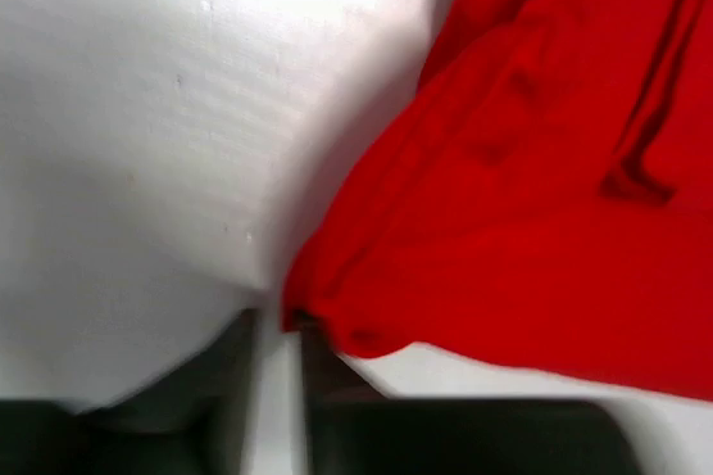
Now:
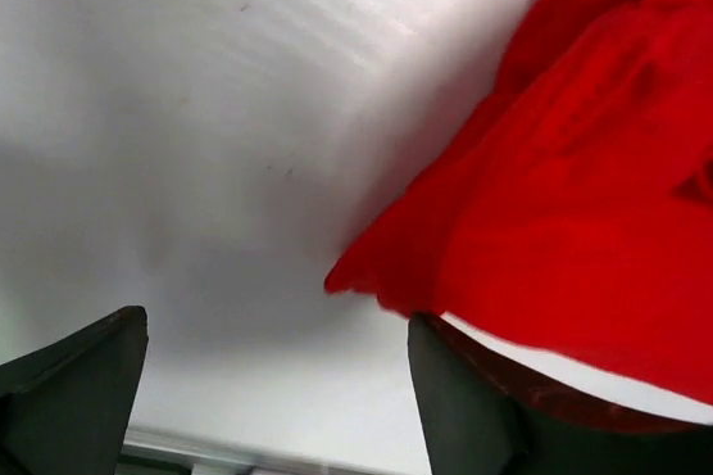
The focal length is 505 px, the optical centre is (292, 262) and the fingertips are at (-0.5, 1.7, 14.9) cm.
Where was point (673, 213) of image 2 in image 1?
[600, 212]
